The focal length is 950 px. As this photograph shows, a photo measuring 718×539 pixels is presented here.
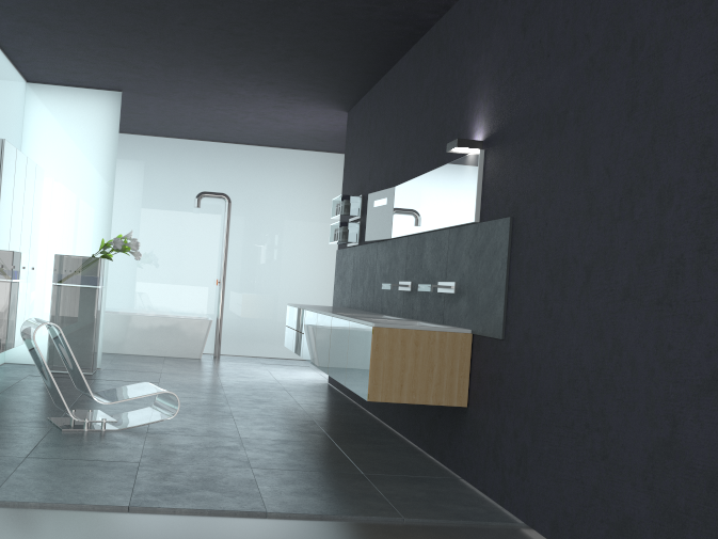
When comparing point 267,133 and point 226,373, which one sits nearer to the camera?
point 226,373

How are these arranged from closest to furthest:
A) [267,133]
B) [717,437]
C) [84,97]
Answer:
[717,437] → [84,97] → [267,133]

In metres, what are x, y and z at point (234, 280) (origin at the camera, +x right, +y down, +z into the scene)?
(-2.23, 0.19, 16.76)

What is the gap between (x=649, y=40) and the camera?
457 centimetres

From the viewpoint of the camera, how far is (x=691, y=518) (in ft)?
12.8

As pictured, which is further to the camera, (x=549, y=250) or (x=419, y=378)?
(x=419, y=378)

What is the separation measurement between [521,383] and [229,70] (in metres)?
6.57

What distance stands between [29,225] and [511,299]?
7094 millimetres

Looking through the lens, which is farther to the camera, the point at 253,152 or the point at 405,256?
the point at 253,152

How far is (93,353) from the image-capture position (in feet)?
38.8

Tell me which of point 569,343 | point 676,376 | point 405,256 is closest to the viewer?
point 676,376

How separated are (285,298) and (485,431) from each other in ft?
35.2

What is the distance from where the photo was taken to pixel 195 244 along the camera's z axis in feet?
54.6

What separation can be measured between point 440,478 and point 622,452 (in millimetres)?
2519

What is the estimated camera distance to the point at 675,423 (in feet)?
13.3

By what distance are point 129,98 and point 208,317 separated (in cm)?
477

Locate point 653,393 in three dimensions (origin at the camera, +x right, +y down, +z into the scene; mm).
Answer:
(1304, 550, 4272)

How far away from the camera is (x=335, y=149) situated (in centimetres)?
1685

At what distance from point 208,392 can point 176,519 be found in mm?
5887

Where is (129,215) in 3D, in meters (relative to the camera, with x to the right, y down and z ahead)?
(-4.03, -0.96, 16.44)

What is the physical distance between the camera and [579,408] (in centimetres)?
501

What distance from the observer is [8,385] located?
10088 mm

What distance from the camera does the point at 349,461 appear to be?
7.22 m
